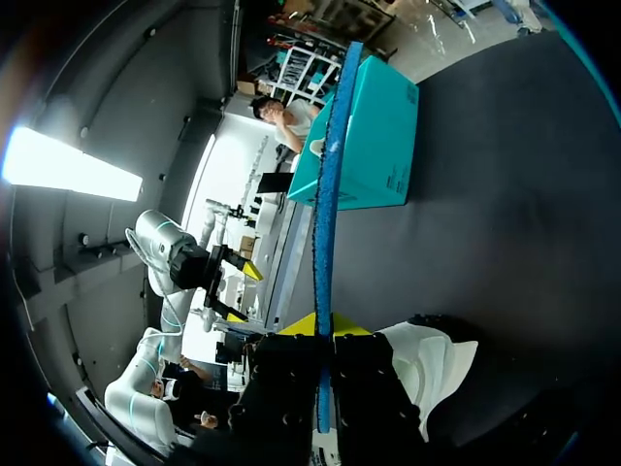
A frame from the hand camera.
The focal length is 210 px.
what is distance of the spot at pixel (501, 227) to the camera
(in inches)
Approximately 6.6 in.
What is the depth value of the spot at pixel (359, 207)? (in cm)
Approximately 46.0 cm.
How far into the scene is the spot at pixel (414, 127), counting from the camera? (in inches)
Approximately 13.2 in.
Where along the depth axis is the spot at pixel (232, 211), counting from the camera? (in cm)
Approximately 148.1 cm.
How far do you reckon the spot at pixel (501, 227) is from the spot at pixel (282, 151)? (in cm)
Approximately 425.6 cm.
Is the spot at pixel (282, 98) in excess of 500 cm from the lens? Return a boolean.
False
